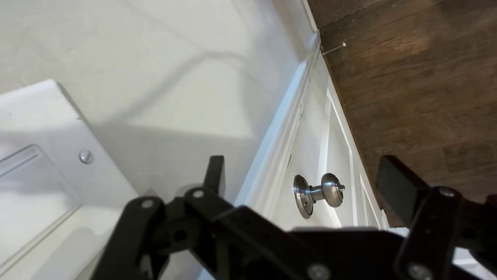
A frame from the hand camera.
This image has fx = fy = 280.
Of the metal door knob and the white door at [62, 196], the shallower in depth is the white door.
